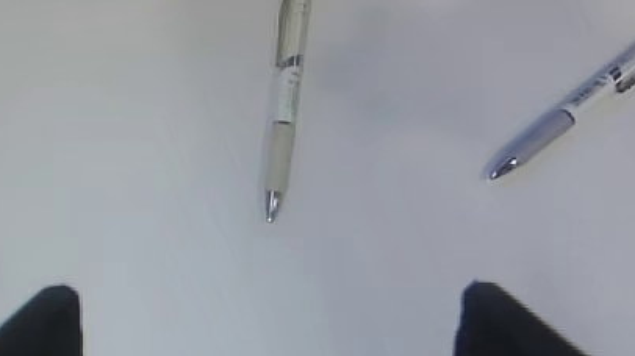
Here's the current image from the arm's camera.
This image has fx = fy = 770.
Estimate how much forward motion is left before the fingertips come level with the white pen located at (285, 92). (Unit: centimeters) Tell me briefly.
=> About 30cm along the axis.
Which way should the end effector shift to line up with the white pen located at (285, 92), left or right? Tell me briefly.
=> Right, as far as I can tell.
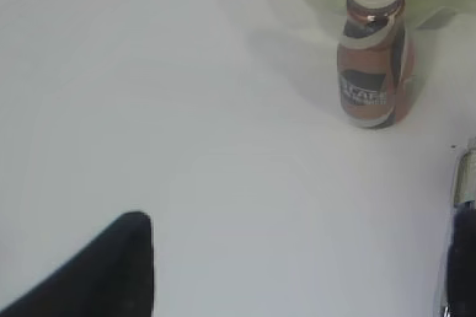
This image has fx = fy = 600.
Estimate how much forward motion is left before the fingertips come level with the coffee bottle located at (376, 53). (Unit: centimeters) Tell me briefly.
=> About 28cm along the axis.
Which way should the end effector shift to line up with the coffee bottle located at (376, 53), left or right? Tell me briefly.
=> Right, as far as I can tell.
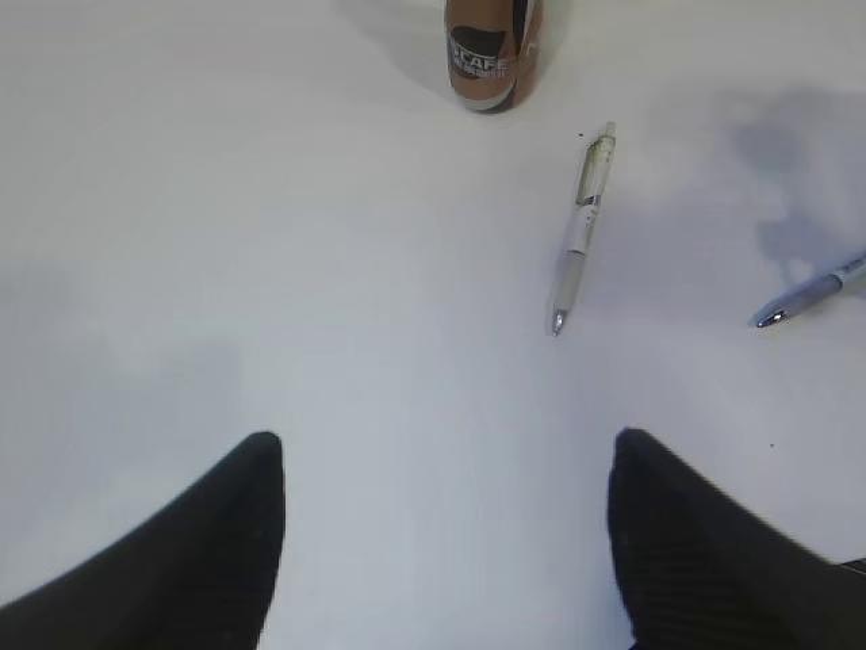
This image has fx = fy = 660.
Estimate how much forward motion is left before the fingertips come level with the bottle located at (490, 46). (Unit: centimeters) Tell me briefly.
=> About 31cm along the axis.
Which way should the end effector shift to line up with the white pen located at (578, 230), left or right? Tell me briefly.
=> Right, as far as I can tell.
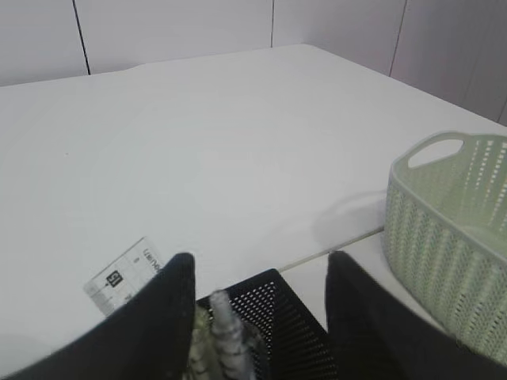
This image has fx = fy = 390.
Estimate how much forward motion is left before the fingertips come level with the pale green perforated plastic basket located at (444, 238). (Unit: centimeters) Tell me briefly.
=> About 12cm along the axis.
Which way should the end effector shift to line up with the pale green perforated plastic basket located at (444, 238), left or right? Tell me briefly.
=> Right, as far as I can tell.
